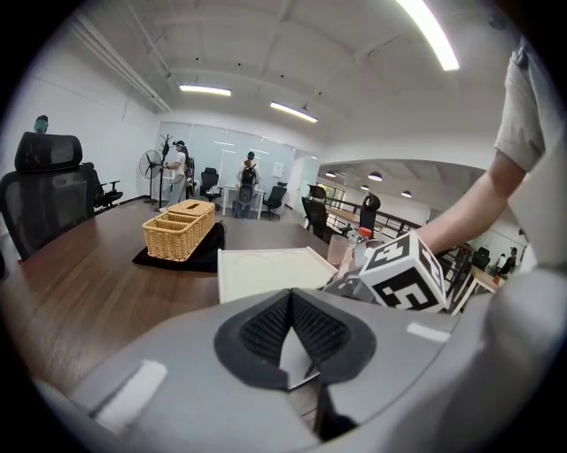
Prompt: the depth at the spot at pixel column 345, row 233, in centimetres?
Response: That's 177.1 centimetres.

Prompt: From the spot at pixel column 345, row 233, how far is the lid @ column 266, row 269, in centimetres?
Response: Straight line: 174.8 centimetres.

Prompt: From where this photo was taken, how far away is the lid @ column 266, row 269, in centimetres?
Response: 25.7 centimetres.

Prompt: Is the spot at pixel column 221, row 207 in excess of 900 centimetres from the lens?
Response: no

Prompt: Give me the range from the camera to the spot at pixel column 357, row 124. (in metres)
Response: I'd estimate 2.993 metres.

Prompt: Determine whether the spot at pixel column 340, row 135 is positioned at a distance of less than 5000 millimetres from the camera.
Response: yes

